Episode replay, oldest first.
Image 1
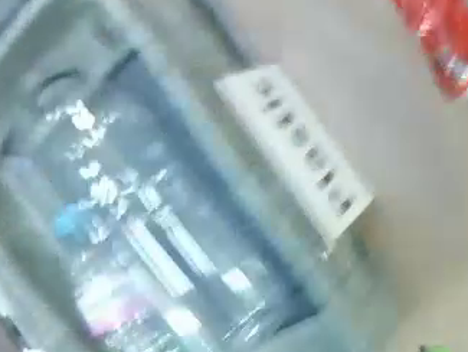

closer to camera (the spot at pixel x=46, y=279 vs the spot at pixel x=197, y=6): spot at pixel x=197, y=6
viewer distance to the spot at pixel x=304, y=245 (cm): 25.2
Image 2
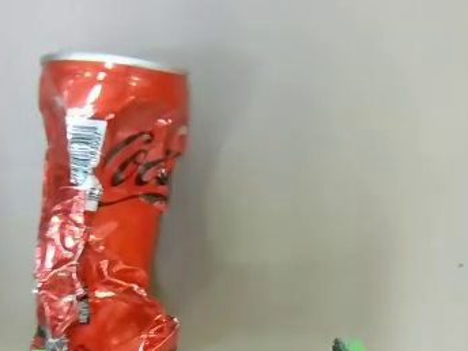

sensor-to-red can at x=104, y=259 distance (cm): 15.3
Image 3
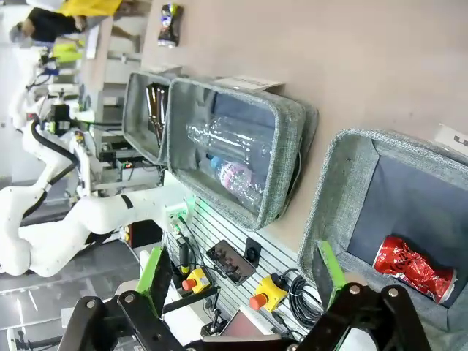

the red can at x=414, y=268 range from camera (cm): 27.2
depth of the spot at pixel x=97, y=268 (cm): 377.4
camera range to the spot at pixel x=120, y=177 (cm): 264.2
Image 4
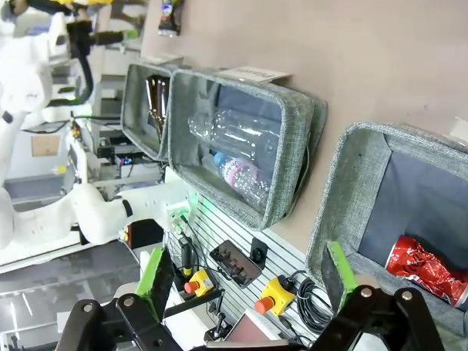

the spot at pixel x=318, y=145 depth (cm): 41.8
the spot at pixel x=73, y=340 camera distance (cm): 7.4
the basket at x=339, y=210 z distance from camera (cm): 37.0
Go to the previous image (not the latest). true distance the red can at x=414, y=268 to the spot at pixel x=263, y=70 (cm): 41.5
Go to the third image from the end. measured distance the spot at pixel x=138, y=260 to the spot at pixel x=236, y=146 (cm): 6.3
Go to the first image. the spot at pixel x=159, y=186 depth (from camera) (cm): 37.2
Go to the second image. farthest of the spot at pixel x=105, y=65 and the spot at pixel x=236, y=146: spot at pixel x=236, y=146
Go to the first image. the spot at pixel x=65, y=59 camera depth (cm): 35.0
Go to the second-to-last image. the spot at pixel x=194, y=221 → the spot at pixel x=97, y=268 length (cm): 372.6
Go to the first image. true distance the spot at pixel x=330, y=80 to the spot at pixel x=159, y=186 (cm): 14.1
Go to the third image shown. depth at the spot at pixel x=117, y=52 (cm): 192.0
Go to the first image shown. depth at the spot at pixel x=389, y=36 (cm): 31.2
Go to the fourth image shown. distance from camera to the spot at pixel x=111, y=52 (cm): 238.5
